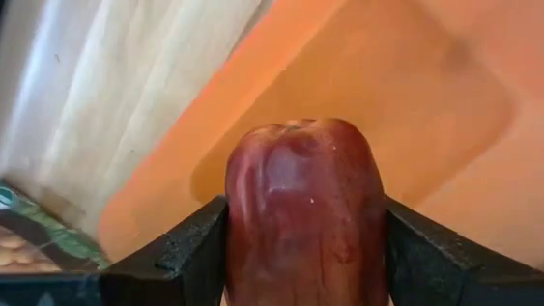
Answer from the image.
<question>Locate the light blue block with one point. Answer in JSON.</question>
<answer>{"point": null}</answer>
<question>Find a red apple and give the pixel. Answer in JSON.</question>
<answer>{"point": [304, 219]}</answer>
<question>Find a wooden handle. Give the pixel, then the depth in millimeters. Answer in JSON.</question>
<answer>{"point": null, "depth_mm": null}</answer>
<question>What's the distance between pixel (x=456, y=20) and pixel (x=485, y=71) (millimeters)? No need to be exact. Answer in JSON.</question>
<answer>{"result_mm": 30}</answer>
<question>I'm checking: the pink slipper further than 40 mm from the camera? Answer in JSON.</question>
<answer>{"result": null}</answer>
